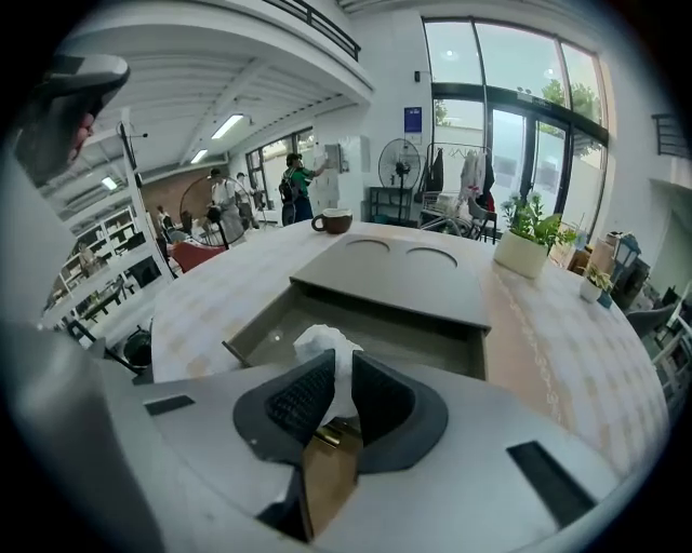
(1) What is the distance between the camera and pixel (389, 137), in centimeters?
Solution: 249.2 cm
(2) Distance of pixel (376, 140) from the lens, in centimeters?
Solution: 263.5 cm
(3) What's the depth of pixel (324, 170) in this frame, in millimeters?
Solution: 3006 mm
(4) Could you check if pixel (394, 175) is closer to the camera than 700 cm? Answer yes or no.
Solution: yes
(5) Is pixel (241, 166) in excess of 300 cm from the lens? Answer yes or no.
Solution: yes
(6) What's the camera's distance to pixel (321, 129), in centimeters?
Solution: 295.9 cm
